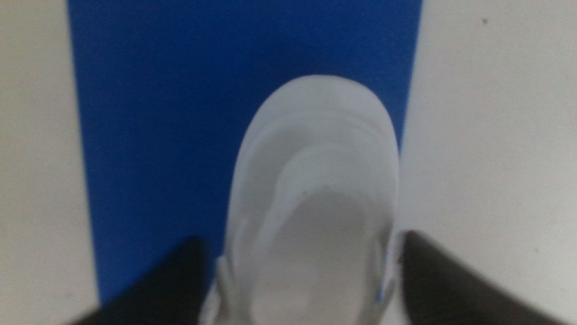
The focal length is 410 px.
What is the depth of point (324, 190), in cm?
11.3
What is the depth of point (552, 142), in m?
0.115
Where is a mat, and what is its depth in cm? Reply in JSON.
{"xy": [162, 117], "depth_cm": 11.3}
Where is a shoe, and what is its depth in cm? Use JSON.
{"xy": [315, 171], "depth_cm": 11.4}
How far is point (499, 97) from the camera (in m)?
0.111
